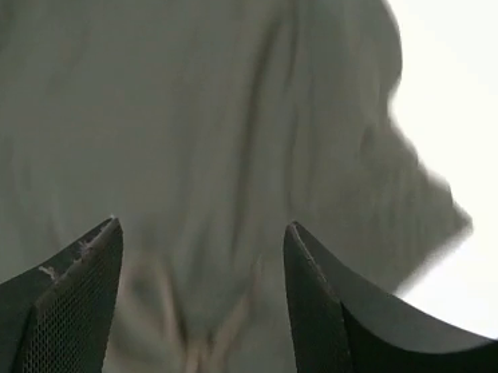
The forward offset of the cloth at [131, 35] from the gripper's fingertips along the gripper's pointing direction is 17.9 centimetres.
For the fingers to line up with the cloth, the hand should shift 4.9 centimetres left.
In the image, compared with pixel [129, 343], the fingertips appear higher.
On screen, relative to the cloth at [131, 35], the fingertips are lower.
